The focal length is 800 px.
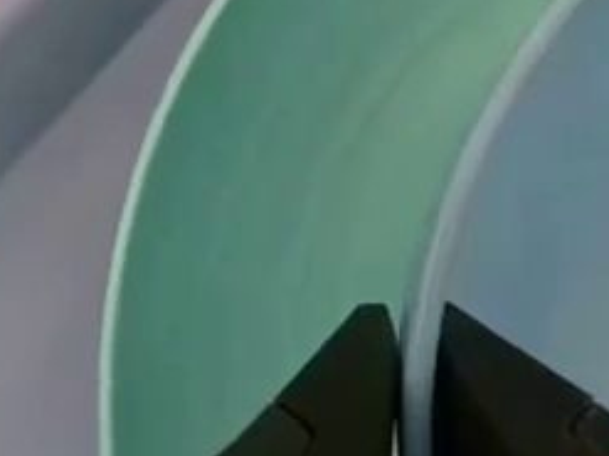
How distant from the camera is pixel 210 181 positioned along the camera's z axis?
15.2cm

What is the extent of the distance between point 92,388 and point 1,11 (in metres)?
0.07

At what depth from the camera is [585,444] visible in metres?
0.07

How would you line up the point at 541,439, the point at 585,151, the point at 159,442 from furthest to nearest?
the point at 159,442 > the point at 585,151 > the point at 541,439

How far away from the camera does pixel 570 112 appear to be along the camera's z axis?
118 mm

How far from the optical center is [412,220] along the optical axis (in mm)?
168

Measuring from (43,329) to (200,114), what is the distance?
55mm

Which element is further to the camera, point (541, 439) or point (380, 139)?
point (380, 139)

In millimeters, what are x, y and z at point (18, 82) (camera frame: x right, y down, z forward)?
(-54, -27, 150)

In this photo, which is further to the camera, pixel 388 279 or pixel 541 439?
pixel 388 279

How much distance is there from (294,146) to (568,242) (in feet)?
0.19

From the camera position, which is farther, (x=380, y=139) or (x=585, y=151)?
(x=380, y=139)

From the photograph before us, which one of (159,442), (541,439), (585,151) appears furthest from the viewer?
(159,442)

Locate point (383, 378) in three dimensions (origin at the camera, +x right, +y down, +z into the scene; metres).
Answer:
(0.008, 0.015, 0.080)

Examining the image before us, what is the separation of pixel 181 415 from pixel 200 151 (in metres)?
0.05

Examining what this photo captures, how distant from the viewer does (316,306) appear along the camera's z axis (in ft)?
0.54

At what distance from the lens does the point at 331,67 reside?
16.1cm

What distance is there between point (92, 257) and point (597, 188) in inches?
3.88

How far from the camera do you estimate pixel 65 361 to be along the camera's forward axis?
0.534 feet

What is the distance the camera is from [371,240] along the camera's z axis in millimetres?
167

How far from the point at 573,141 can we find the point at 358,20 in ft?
0.19

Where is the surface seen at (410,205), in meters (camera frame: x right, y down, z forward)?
(0.023, -0.005, 0.168)

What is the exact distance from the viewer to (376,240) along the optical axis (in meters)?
0.17
